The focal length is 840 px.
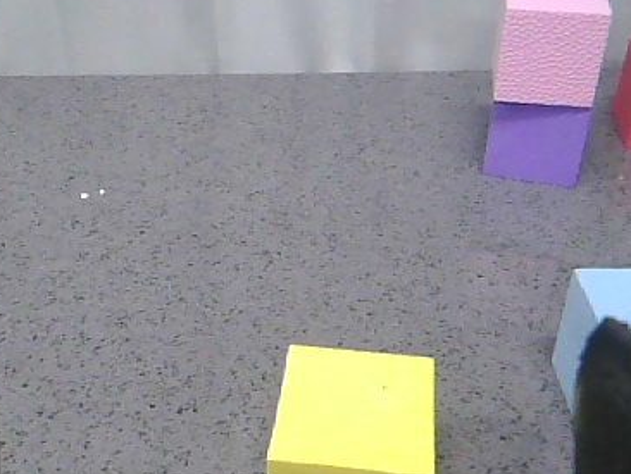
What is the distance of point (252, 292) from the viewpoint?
0.47m

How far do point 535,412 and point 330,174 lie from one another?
23.3cm

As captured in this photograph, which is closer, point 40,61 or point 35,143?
point 35,143

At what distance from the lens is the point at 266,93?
67.1 cm

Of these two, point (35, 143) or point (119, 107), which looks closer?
point (35, 143)

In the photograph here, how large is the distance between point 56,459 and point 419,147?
0.34 metres

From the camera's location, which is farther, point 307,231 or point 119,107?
point 119,107

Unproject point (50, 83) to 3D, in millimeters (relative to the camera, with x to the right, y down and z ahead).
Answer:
(-214, -124, 682)

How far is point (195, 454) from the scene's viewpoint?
380 mm

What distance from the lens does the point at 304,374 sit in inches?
13.18

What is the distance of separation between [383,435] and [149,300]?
0.20 metres

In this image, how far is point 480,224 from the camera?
0.53 m

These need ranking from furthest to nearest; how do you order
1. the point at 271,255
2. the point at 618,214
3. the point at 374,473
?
the point at 618,214
the point at 271,255
the point at 374,473

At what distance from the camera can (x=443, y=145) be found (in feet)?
1.99

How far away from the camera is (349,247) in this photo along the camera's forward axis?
0.51m

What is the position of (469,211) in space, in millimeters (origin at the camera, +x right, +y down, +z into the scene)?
(98, -16, 539)

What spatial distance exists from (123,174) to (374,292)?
0.670 feet

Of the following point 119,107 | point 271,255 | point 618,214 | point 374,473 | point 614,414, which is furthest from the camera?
point 119,107

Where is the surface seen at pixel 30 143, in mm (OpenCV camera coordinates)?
(-204, -66, 604)

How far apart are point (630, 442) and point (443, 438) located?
0.31 meters

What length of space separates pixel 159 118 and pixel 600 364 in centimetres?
57.1

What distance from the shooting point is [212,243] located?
1.669ft

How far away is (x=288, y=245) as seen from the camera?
50.8cm
